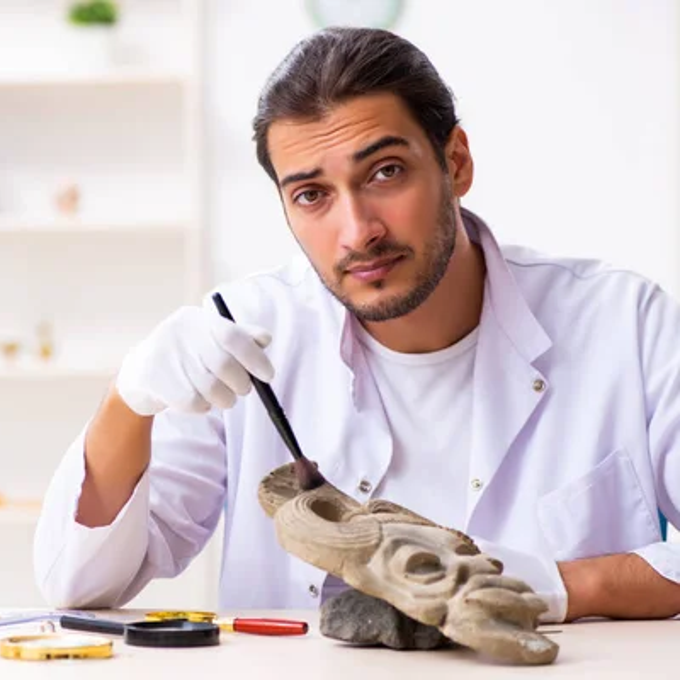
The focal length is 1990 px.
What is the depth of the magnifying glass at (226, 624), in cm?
133.5
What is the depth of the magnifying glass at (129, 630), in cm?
128.8
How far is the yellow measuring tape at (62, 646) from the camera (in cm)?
124.8
